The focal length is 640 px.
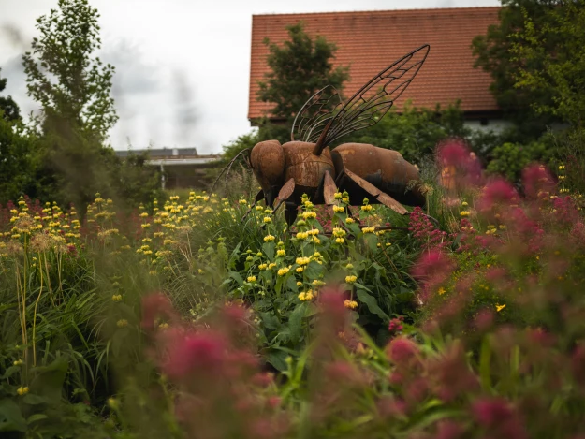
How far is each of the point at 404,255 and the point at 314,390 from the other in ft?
10.9

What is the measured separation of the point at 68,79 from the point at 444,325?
7.16 feet

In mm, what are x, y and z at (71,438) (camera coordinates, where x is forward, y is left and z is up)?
(3274, 1133, -1123)

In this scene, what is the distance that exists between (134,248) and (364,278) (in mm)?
1842

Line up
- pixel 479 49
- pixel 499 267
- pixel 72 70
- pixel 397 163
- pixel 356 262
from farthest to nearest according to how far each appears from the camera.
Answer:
pixel 479 49 > pixel 397 163 > pixel 356 262 > pixel 499 267 > pixel 72 70

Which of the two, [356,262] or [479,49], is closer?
[356,262]

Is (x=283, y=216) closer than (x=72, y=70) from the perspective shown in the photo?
No

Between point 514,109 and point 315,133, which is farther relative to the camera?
point 514,109

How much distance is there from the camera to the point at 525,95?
67.4 ft

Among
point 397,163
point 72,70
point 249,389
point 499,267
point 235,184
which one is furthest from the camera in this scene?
point 235,184

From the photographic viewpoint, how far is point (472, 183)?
6206mm

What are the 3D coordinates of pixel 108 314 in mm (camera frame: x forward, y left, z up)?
(3983, 1148, -589)

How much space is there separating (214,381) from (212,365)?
7cm

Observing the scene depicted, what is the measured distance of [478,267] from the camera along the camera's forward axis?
12.6ft

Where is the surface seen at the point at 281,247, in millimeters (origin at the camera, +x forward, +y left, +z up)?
(4217, 74, -185)

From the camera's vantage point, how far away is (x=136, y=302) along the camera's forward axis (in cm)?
406

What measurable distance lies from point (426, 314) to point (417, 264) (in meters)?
0.85

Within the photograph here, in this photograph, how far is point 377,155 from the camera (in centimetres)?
516

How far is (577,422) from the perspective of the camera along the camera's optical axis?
5.55 ft

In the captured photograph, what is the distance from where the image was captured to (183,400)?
209 centimetres

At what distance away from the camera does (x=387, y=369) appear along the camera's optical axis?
2200mm

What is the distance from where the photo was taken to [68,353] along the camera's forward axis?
3910 mm

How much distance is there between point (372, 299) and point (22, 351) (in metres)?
2.12
